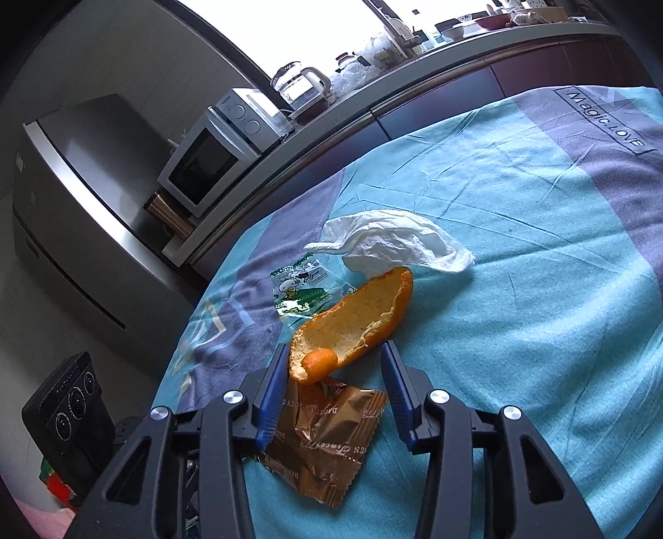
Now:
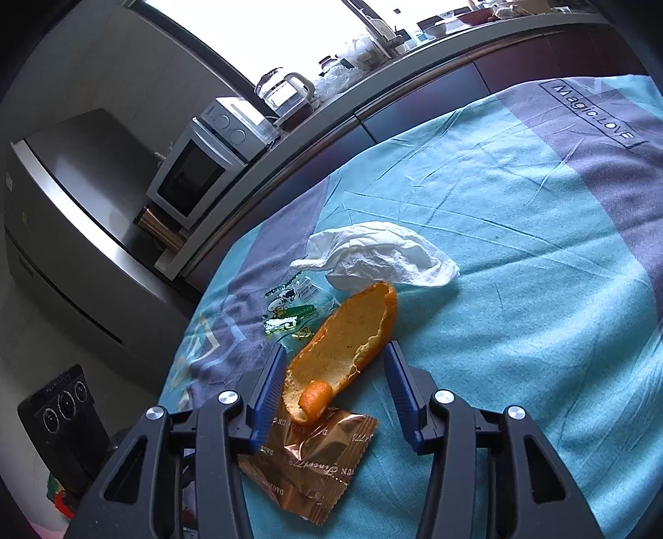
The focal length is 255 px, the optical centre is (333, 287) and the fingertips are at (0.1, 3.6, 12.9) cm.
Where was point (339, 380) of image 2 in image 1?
[347, 352]
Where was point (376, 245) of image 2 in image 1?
[395, 228]
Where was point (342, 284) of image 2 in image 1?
[358, 265]
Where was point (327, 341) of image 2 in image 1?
[342, 318]
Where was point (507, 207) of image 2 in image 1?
[521, 203]
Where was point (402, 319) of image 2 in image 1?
[416, 304]
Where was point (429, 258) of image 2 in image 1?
[445, 246]
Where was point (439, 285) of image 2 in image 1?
[455, 271]
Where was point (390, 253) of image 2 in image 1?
[408, 237]
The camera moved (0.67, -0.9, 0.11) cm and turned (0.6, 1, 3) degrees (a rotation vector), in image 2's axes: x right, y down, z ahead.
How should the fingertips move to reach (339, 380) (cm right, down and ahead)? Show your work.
Same point in image 1: (347, 352)
Lens distortion: too large to triangulate
Depth ≈ 12.3 cm
Right of the camera ≈ 0.3 cm
Down from the camera ≈ 4.7 cm
From the fingertips = (right, down, depth) - fingertips = (0.3, 4.7, 12.3) - (0.1, 3.6, 12.9) = (0.2, 1.1, -0.6) cm
If I closed now, would that point be between the fingertips? yes
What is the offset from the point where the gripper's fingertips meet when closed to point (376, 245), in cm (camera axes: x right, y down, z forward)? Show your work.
Same point in image 1: (395, 228)
Lens distortion: small
Without the rotation = (395, 228) rotated by (-0.6, -1, -3) degrees = (387, 228)
Disparity in y = 228 - 245 = -17 px
Pixels from centre = 228 - 287 = -59 px
Depth = (focal length * move down - pixels from centre * move ahead) / disparity = (255 * (-0.9) - (-59) * 0.11) / (-17) = (-229.5 - (-6.49)) / (-17) = -223.01 / (-17) = 13.1 cm
Right of the camera = (x - centre x) * depth / focal length = (376 - 333) * 13.1 / 255 = 2.2 cm
Down from the camera = (y - centre y) * depth / focal length = (245 - 287) * 13.1 / 255 = -2.2 cm
From the fingertips = (right, down, depth) - fingertips = (2.2, -2.2, 13.1) - (0.1, 3.6, 12.9) = (2.1, -5.8, 0.2) cm
If I closed now, would that point be between the fingertips? no
